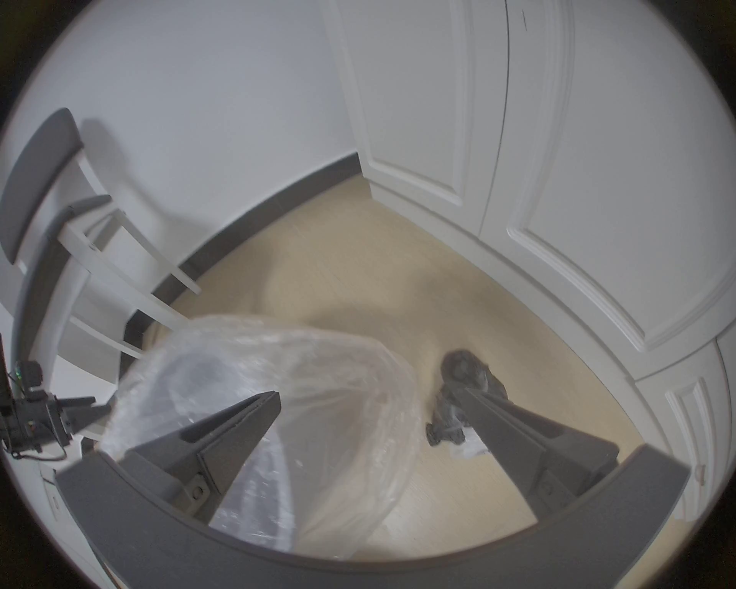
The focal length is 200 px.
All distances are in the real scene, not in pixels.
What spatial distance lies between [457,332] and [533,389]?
0.18 metres

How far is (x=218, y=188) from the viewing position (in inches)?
19.11

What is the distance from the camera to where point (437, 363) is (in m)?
0.33

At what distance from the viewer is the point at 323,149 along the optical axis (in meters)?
0.61

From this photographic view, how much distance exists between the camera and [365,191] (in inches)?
26.65

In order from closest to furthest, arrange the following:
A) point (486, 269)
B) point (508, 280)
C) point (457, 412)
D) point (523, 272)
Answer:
point (457, 412) < point (523, 272) < point (508, 280) < point (486, 269)

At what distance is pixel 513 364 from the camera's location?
0.974 feet

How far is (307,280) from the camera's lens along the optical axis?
0.49 metres

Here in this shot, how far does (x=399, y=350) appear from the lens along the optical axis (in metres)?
0.36

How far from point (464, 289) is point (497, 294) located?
7.4cm

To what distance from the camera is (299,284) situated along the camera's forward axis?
491 mm

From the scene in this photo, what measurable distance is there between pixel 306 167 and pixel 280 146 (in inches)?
4.87

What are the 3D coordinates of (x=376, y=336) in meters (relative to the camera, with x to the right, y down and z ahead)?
(0.017, 0.080, 0.379)

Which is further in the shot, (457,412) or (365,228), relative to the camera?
(365,228)

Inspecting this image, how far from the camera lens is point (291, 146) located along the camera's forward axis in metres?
0.54

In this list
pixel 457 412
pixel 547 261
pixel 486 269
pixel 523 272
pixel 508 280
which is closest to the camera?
pixel 457 412

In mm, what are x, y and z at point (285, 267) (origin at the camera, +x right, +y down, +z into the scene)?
(-233, -79, 536)

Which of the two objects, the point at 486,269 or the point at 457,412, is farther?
the point at 486,269

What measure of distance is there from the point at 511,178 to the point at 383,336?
0.34m

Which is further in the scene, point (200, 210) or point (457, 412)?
point (200, 210)

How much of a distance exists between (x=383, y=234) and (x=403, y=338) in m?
0.30

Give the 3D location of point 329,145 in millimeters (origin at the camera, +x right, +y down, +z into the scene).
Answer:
(-140, -543, 606)

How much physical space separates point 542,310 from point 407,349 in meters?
0.28
